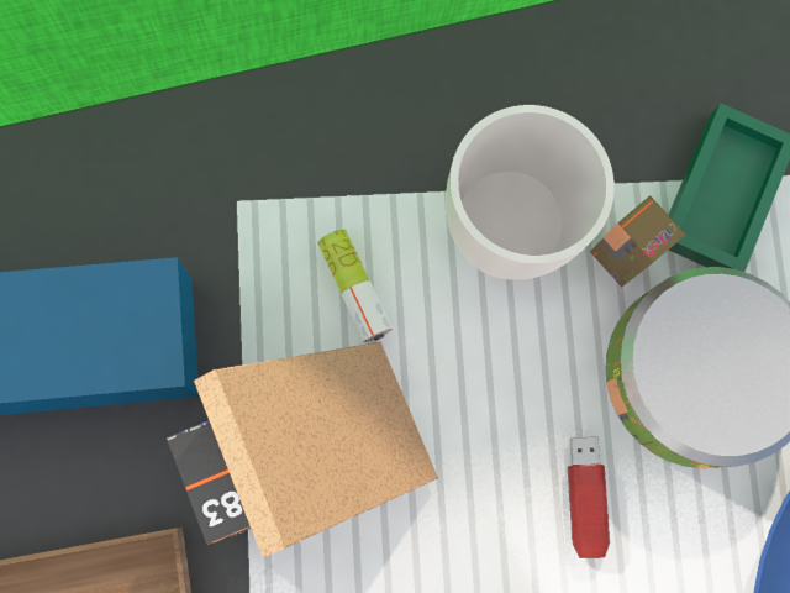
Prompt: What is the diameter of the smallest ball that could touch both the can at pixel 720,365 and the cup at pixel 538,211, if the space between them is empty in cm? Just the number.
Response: 3

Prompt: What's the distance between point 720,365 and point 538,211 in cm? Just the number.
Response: 11

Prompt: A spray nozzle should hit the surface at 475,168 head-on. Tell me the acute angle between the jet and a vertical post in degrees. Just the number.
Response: 79

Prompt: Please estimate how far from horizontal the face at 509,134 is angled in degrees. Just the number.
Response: 87

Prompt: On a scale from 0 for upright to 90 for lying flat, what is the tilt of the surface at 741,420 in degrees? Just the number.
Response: 90

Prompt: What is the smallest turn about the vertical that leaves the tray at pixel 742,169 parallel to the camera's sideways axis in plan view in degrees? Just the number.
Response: 65

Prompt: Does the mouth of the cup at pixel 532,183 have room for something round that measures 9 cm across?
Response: No

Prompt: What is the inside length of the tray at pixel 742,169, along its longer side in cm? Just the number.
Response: 6

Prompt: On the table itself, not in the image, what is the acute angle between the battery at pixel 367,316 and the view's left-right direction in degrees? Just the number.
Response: 65

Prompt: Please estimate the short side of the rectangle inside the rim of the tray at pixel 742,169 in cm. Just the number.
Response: 3

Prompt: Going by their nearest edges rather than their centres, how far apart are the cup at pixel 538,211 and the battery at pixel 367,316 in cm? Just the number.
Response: 4

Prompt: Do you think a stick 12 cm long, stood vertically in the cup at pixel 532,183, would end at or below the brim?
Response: No

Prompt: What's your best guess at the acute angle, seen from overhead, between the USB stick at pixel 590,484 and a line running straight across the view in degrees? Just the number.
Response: 88

